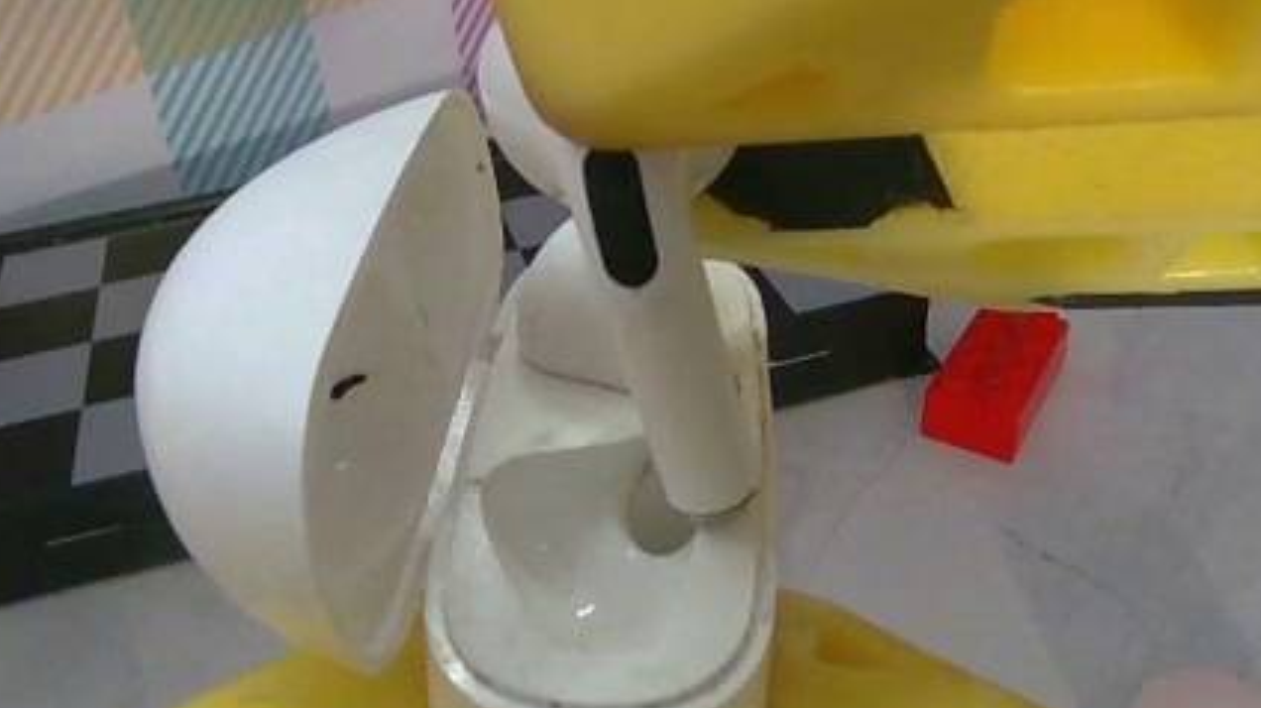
Question: If a background remover erased everything farther away than the nearer of the small red block at (985,397) and the rounded lid, would the small red block at (985,397) be erased?
Answer: yes

Question: Sorting items by how far they are from the camera, farthest first, does the small red block at (985,397) come after the rounded lid?
Answer: no

Question: If the picture were mirrored horizontally, on which side of the small red block at (985,397) would the rounded lid show up, right or left?
Answer: right

Question: If crop_x is updated from the rounded lid's center x to the small red block at (985,397)'s center x, does the crop move toward the right or left?
Answer: right

